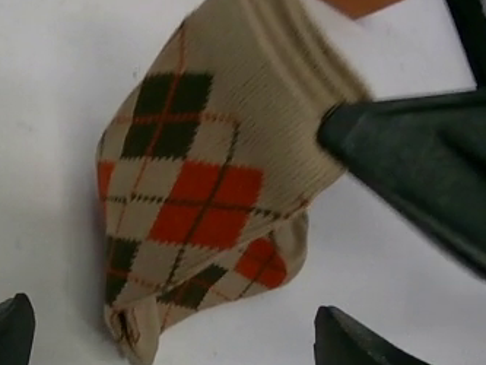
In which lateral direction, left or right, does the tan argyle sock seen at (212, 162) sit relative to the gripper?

right

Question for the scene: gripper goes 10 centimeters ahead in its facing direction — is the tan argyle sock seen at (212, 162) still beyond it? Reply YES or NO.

NO

